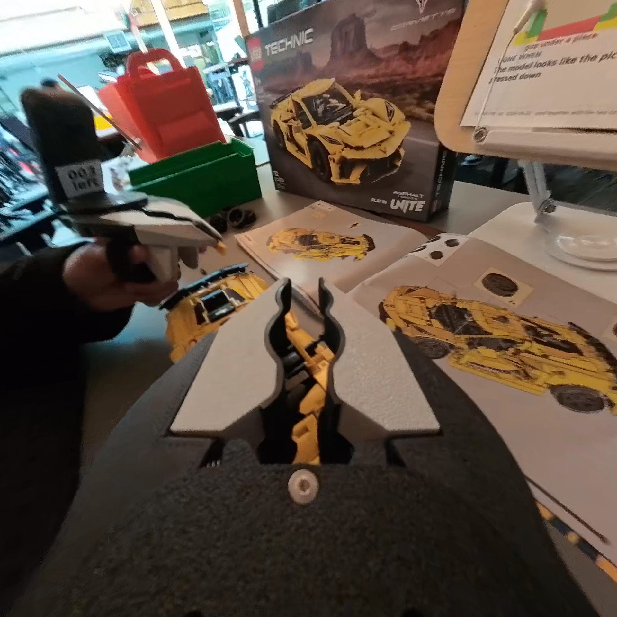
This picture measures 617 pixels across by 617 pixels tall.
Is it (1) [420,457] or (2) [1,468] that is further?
(2) [1,468]

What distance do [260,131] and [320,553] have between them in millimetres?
4270

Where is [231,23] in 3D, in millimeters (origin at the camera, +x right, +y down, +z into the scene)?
(-1246, -4631, 4208)

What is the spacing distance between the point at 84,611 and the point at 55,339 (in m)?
0.366

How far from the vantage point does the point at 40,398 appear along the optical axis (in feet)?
0.875

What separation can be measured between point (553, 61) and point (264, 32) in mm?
425

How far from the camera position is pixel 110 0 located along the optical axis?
164.15 inches

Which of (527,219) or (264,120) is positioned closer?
(527,219)

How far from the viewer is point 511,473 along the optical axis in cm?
5.5

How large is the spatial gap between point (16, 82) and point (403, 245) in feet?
21.902

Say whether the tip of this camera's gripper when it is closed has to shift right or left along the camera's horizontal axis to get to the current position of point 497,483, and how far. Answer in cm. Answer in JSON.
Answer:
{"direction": "right", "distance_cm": 4.0}

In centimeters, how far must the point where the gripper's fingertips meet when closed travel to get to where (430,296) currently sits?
17.9

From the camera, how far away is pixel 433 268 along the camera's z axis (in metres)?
0.290

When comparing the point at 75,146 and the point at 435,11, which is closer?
the point at 75,146

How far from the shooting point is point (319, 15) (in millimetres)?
346

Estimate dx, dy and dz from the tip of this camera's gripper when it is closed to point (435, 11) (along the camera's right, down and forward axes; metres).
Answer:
(0.131, -0.288, 0.112)

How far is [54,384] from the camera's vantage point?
0.926ft

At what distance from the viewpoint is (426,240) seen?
1.148 feet

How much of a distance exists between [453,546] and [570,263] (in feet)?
1.184

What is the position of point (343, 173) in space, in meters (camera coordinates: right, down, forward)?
(0.061, -0.237, 0.454)

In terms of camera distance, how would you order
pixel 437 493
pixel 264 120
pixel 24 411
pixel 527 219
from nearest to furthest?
pixel 437 493, pixel 24 411, pixel 527 219, pixel 264 120

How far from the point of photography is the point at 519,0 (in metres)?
0.213

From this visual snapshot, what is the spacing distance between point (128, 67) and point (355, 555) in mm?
1229

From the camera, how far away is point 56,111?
20.6 cm

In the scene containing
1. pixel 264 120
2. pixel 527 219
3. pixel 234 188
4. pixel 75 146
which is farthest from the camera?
pixel 234 188

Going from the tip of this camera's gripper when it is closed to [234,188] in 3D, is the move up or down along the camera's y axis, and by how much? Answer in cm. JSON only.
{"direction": "up", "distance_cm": 25.2}

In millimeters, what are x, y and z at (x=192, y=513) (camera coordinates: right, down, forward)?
(-21, 36, 46)
